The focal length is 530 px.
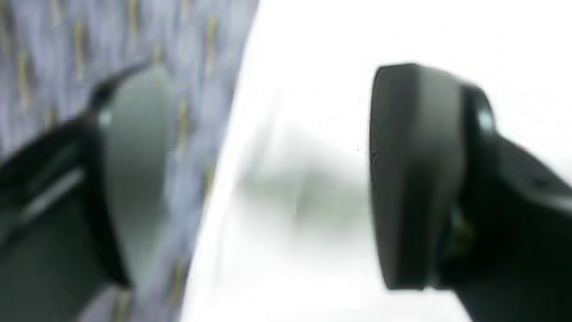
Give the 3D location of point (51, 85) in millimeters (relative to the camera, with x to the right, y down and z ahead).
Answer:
(-113, -36, 253)

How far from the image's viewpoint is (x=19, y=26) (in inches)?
10.12

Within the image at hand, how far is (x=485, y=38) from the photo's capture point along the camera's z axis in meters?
0.25

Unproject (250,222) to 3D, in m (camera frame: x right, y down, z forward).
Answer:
(-0.016, 0.028, 0.245)

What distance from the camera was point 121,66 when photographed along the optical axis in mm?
253

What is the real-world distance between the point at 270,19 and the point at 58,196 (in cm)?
19.3

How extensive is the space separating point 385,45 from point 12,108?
0.18 metres

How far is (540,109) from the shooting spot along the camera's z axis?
0.815ft

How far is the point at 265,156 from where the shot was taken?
249 mm

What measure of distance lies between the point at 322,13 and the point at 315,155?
69mm

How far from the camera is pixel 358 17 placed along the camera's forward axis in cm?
25.4

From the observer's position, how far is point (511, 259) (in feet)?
0.26

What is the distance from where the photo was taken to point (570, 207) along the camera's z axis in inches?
2.77

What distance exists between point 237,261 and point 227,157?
0.156 ft

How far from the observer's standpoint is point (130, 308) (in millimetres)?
242

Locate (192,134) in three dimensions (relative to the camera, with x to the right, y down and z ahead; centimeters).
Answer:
(-4.4, -1.3, 25.1)

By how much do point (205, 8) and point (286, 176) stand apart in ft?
0.30
